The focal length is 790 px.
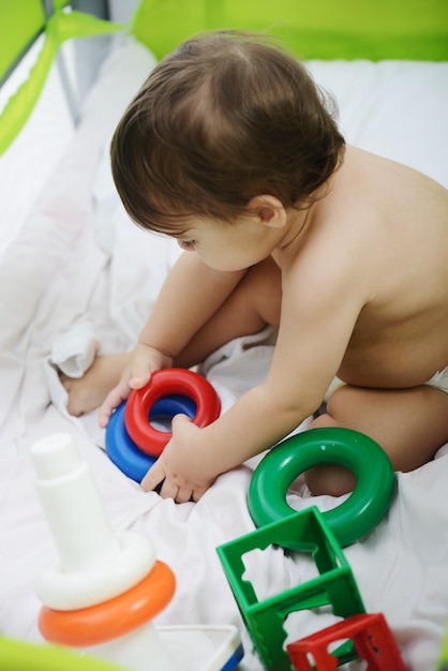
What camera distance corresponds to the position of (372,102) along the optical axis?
1.41m

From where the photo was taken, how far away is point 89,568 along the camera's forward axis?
559mm

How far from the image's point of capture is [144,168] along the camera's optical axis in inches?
29.8

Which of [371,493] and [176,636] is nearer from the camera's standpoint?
[176,636]

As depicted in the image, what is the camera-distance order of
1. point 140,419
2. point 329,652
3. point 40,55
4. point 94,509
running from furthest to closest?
1. point 40,55
2. point 140,419
3. point 329,652
4. point 94,509

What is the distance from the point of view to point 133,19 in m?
1.76

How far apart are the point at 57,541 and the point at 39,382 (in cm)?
55

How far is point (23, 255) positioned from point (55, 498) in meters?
0.80

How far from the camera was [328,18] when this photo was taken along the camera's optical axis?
1.58 metres

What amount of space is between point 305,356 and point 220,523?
21cm

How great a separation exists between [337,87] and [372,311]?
0.76 m

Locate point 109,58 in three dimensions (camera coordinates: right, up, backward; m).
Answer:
(-0.26, 0.62, -1.77)

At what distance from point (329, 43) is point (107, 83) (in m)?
0.48

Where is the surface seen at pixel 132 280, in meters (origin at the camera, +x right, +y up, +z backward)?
(-0.15, 0.09, -1.27)

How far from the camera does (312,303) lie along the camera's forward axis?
0.81m

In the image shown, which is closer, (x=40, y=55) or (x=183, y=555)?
(x=183, y=555)

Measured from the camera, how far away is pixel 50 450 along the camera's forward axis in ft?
1.75

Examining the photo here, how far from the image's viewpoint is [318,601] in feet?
2.22

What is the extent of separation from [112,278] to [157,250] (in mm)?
93

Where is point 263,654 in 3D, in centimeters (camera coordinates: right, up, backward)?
(3, -27, -65)

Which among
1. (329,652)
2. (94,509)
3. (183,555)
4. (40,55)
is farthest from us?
(40,55)

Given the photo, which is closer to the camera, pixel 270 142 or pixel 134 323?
pixel 270 142

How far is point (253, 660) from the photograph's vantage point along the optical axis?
708mm
